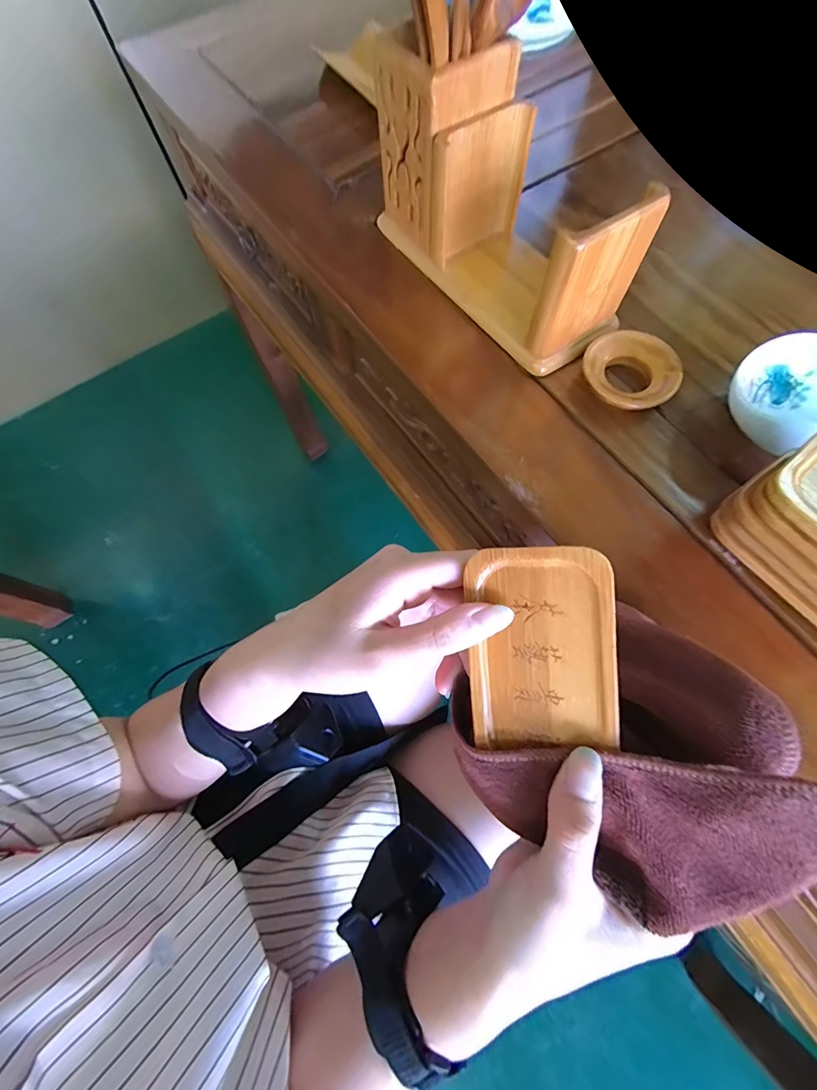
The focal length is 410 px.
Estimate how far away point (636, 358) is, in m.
0.252
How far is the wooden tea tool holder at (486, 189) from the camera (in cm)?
26.0
